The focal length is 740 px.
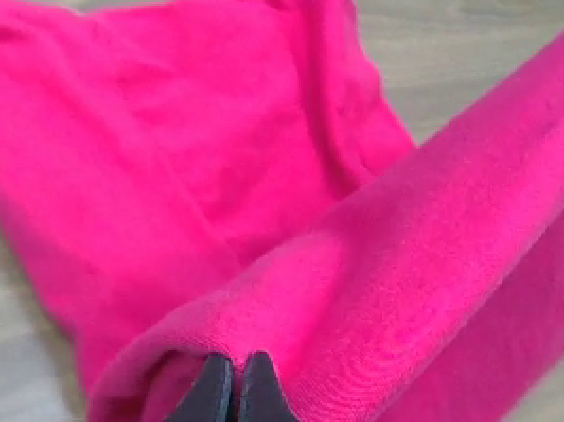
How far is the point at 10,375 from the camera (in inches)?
9.81

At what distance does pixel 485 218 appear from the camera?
0.579 feet

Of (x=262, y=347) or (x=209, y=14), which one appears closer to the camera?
(x=262, y=347)

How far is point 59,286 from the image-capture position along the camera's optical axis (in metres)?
0.26

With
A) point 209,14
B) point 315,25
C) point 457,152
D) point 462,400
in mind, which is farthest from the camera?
point 315,25

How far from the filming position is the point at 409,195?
18.3 cm

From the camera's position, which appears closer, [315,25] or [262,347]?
[262,347]

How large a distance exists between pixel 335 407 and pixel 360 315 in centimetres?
2.1

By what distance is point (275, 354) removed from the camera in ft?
0.49

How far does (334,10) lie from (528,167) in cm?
21.1

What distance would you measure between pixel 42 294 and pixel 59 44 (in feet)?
0.33

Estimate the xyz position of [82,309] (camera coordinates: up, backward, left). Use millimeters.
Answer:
(-35, -257, 70)

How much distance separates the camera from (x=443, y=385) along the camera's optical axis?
0.993ft

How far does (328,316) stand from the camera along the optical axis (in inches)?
6.36

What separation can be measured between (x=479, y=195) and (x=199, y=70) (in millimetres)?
187

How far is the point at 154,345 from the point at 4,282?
0.12 meters

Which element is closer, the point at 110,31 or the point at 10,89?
the point at 10,89

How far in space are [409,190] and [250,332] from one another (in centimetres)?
5.9

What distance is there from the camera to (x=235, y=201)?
315 mm

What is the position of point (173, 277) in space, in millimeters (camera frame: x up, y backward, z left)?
(-25, -274, 40)

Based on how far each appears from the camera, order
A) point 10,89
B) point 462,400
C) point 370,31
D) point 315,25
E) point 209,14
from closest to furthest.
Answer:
point 10,89 < point 462,400 < point 209,14 < point 315,25 < point 370,31

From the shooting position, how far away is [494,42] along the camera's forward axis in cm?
46.9

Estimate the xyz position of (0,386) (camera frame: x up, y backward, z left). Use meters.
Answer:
(-0.060, -0.246, 0.096)
